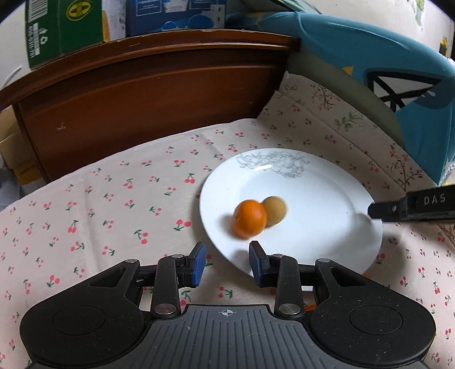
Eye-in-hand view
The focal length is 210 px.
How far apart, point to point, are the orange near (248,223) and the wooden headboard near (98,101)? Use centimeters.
My estimate is 25 centimeters.

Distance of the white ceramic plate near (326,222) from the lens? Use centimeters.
Its depth is about 21 centimeters.

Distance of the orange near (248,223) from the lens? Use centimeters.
It's about 18 centimeters away.

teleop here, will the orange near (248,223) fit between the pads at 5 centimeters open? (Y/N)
Y

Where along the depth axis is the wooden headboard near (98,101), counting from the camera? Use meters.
The depth is 0.23 meters.

